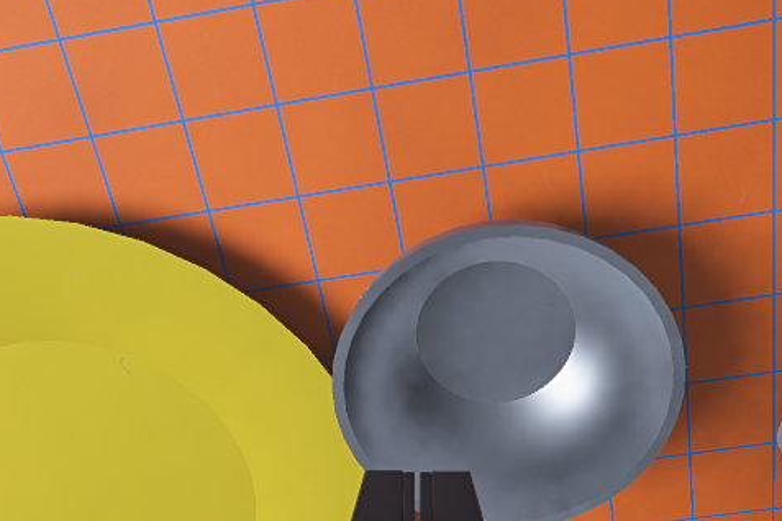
how much sideways and how much vertical for the gripper to target the spot at x=63, y=498 Left 4.6 in and down 2.5 in.
Is my end effector aligned on the bowl near x=512, y=367 inside 2 in? Yes.
How should I move, left or right, to get my gripper in line with the plate near x=94, y=385? Left.
Should the end effector go left or right so it's aligned with the spot at x=287, y=192? Left.
Vertical misalignment, gripper frame, to the spot at x=287, y=192: how much and which way? Up 1.6 in.
What advance is still needed to bring the fingertips level with the bowl near x=512, y=367? About 2.7 in.
